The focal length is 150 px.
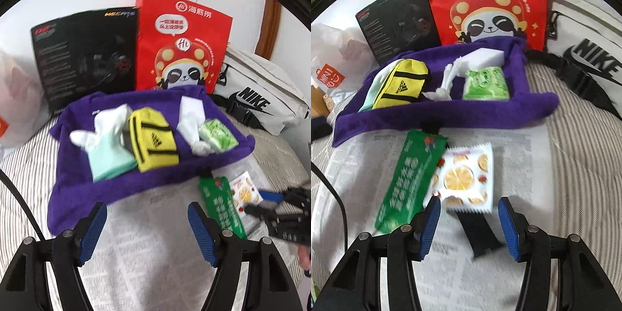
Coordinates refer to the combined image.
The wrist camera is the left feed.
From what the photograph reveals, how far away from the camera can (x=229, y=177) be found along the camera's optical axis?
0.237 metres

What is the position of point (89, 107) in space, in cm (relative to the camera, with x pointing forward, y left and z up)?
(27.6, 13.7, 10.4)

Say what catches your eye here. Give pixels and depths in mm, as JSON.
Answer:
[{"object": "green wipes pack", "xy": [219, 137], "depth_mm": 253}, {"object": "black headset box", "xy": [87, 55], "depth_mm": 217}, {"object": "purple towel", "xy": [130, 189], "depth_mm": 189}, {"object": "red panda bag", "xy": [181, 53], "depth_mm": 271}, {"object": "white Nike bag", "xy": [262, 100], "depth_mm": 309}]

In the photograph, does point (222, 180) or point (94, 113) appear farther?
point (94, 113)

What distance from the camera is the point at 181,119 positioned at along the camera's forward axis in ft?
0.896

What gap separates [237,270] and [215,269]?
0.148 m

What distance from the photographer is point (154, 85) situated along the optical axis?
320 millimetres

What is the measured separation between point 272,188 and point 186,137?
0.215 m

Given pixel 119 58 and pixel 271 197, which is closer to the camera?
pixel 271 197

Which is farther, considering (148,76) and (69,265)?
(148,76)

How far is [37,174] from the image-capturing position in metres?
0.198

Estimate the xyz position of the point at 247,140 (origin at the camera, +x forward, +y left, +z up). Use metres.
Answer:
(0.248, -0.181, 0.032)

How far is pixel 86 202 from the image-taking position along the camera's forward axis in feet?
0.542

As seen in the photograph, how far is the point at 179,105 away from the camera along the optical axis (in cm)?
34.1

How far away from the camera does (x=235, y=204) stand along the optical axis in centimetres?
20.0

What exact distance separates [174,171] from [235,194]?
0.115 metres

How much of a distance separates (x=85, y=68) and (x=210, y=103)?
0.960 ft

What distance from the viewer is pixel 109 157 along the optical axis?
0.195 m
